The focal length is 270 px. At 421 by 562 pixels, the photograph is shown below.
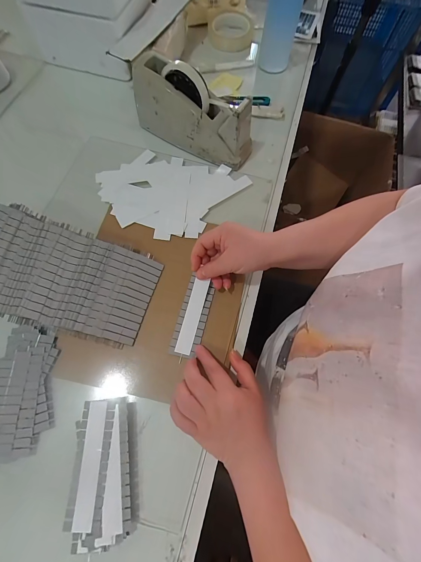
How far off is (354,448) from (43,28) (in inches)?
31.81

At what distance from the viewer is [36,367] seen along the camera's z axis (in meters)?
0.348

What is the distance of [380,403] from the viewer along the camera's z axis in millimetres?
207

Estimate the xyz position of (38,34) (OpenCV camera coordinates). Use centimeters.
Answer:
(-33.7, -48.2, 53.0)

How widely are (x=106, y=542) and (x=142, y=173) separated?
49.4cm

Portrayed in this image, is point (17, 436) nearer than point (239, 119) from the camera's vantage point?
Yes

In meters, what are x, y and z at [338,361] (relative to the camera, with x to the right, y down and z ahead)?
(0.120, 0.076, 0.254)

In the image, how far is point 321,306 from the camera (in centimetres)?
29.8

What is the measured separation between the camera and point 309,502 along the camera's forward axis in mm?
222

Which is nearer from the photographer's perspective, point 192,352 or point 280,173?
point 192,352

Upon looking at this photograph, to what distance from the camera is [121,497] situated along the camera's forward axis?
295 mm

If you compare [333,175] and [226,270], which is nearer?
[226,270]

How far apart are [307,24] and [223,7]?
0.200m

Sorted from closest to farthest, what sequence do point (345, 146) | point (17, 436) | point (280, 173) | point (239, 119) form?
point (17, 436)
point (239, 119)
point (280, 173)
point (345, 146)

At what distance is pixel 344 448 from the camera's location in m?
0.211

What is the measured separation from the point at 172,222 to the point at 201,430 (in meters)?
0.298

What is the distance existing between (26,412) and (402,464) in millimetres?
385

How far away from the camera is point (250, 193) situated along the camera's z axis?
0.466 meters

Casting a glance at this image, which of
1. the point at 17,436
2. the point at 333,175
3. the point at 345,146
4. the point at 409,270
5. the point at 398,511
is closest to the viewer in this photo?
the point at 398,511

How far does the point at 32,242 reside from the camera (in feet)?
1.187

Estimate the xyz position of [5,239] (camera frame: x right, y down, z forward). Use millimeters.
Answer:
(-268, -55, 354)

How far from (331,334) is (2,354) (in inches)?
15.87

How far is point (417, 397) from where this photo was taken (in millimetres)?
190
